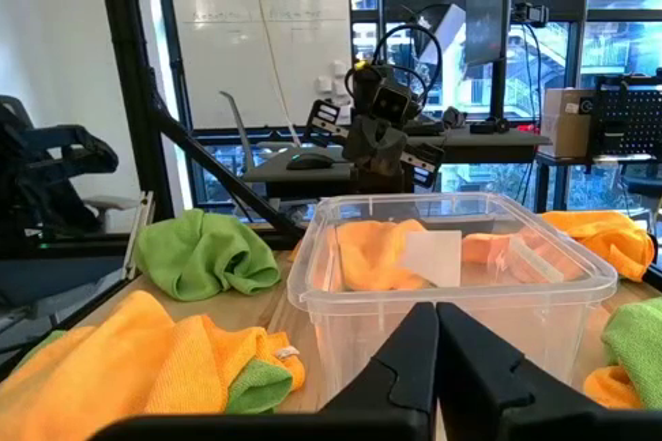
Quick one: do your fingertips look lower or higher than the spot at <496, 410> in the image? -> Higher.
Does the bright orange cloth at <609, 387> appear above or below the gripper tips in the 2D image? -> Below.
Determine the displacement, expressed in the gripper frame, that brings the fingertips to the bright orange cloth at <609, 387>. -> 15.2 centimetres right, 16.7 centimetres down, 18.4 centimetres forward.
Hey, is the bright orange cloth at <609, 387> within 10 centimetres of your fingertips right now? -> No.
